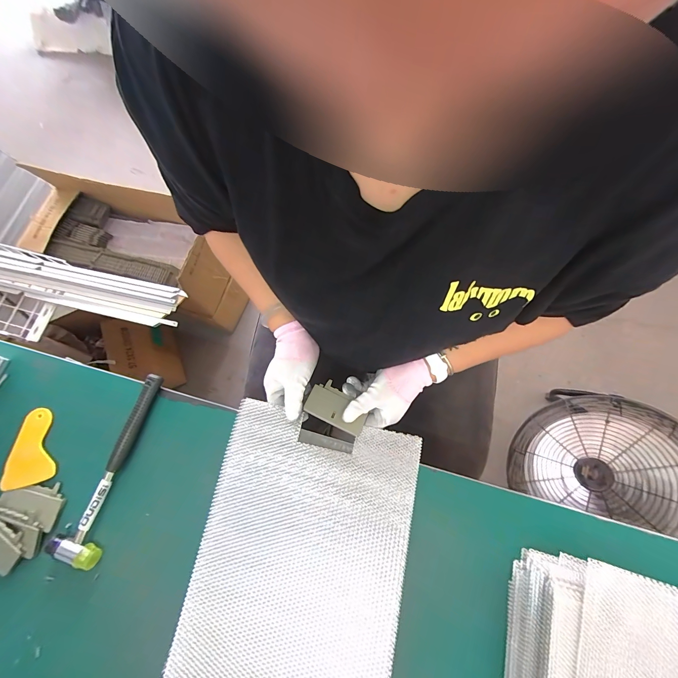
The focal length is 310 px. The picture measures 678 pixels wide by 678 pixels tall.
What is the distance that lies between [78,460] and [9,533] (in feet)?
0.324

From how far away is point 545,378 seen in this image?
1.169 meters

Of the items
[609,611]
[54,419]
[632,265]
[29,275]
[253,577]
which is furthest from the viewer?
[29,275]

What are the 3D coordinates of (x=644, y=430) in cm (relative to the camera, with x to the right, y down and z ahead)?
(75.2, 22.6, 77.2)

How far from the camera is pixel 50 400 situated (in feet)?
1.507

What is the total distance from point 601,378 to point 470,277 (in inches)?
49.58

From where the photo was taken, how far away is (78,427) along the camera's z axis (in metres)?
0.455

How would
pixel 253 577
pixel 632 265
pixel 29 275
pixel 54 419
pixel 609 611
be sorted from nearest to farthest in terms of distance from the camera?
pixel 632 265 < pixel 609 611 < pixel 253 577 < pixel 54 419 < pixel 29 275

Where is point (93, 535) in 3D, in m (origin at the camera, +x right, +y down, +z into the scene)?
(-0.314, 0.251, 0.401)

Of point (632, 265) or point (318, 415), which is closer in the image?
point (632, 265)

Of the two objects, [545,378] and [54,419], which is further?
[545,378]

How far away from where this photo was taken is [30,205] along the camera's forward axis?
1223mm

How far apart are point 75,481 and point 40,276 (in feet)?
1.744

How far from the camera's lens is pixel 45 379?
469 millimetres

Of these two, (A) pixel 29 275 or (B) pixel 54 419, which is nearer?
(B) pixel 54 419

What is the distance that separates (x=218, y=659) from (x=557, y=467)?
0.894m

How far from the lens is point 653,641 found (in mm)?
300

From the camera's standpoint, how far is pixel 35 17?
145.1cm

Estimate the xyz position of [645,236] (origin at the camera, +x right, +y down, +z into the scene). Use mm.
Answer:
(198, -66, 202)

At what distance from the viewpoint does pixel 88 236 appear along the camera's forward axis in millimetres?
965

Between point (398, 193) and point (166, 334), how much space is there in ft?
3.854

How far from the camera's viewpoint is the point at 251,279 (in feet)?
1.418

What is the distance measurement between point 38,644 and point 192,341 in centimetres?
99.7
